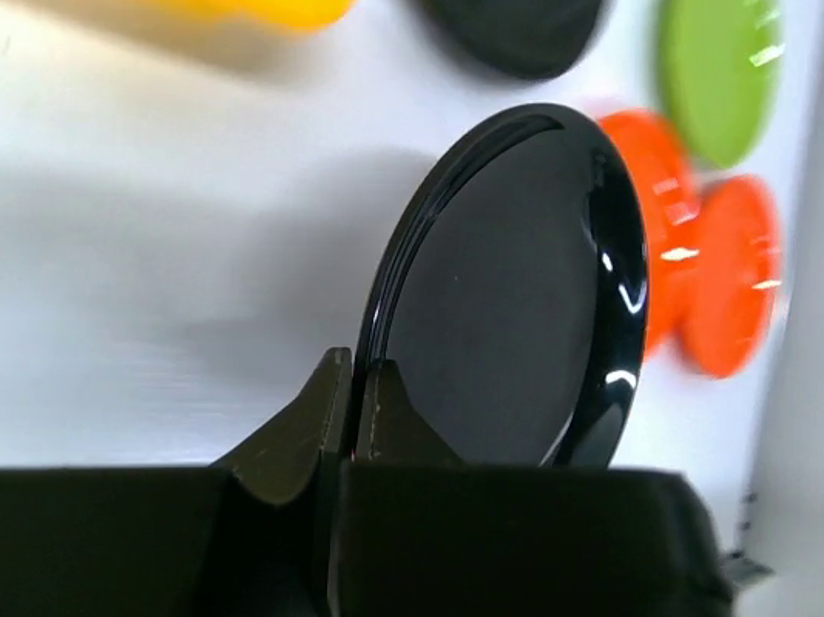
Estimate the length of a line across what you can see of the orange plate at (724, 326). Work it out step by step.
Actual span ≈ 15.1 cm
Edges: (718, 377), (753, 178)
Apparent span = √((753 - 718)² + (377 - 178)²) = 202 px
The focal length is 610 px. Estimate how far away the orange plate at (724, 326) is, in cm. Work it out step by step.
Distance = focal length × actual span / apparent span = 610 × 15.1 / 202 = 45.6 cm
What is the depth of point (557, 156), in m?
0.188
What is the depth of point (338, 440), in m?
0.096
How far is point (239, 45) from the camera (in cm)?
21.3
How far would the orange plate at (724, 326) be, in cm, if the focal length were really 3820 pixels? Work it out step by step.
Distance = focal length × actual span / apparent span = 3820 × 15.1 / 202 = 285.6 cm
